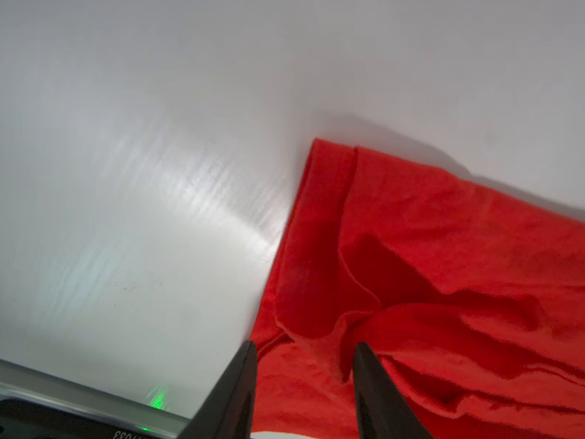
### How distant is the spot at [525, 351] from the spot at [479, 248] (m)? Use a full sentence.
The actual distance between the spot at [479, 248] and the spot at [525, 351] is close to 0.092m.

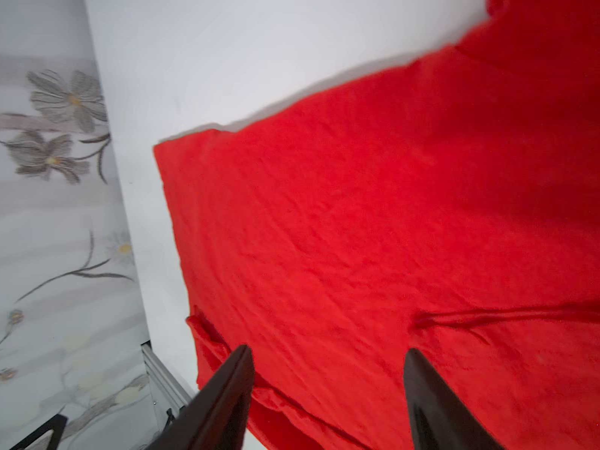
### How distant is the spot at [33, 153] from the spot at [441, 308] (m)? Use a full sentence.
The actual distance between the spot at [441, 308] and the spot at [33, 153] is close to 0.659m.

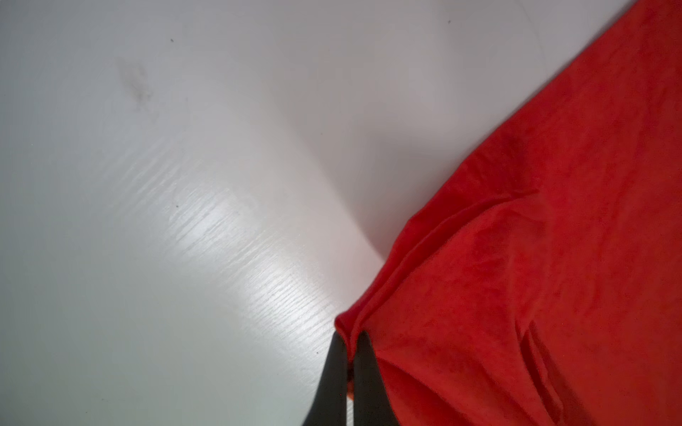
### How distant is the spot at [146, 304] from the spot at [564, 136] (m)? Use a full sentence.
The actual distance between the spot at [564, 136] and the spot at [146, 304] is close to 0.251m.

